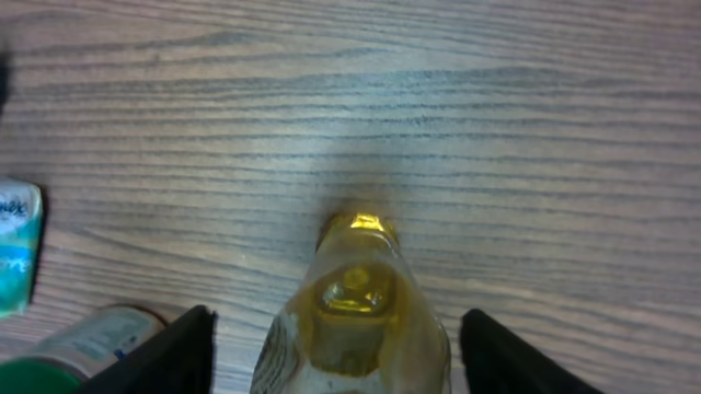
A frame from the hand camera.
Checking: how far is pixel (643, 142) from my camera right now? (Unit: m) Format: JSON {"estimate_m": 0.189}
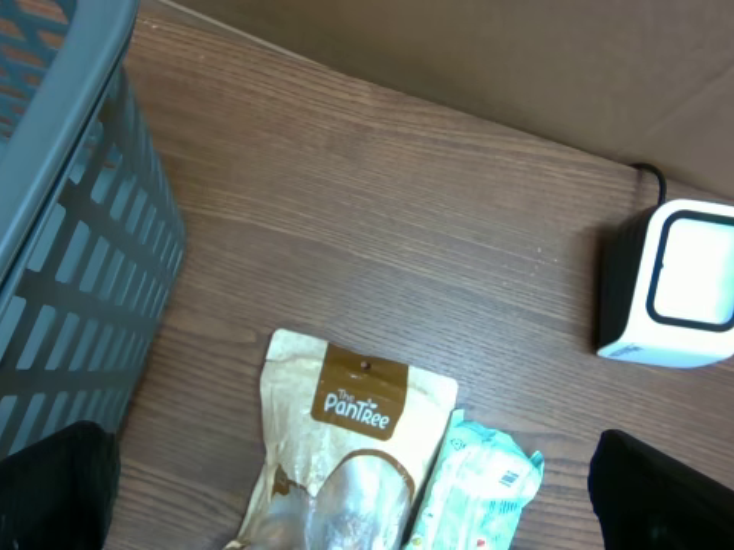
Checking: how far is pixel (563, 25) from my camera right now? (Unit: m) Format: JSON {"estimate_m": 0.353}
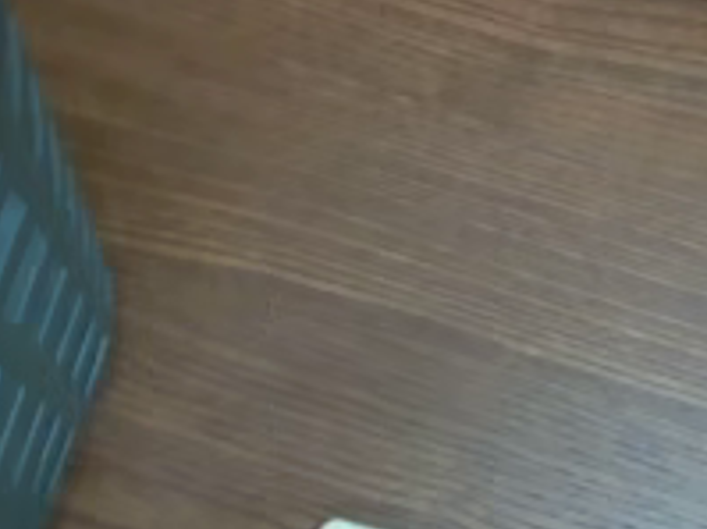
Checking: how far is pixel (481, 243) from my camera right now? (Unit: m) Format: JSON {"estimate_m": 0.437}
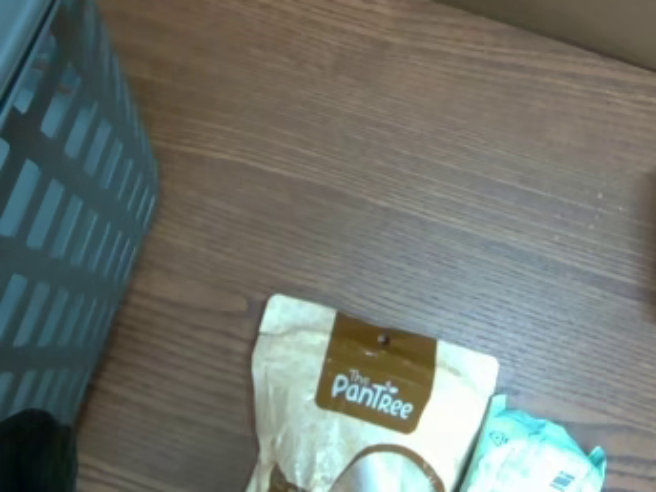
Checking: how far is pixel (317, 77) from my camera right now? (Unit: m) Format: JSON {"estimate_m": 0.443}
